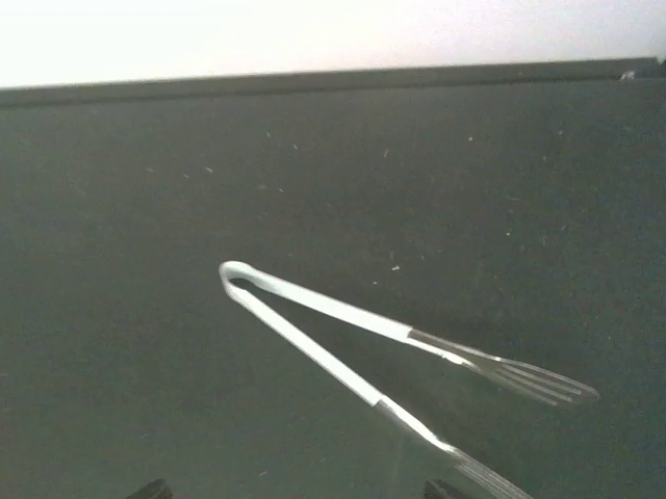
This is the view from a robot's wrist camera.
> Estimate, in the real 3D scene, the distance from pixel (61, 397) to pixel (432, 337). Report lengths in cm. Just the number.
24.8
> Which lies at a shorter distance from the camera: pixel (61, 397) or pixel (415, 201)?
pixel (61, 397)
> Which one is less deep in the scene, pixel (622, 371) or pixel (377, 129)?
pixel (622, 371)
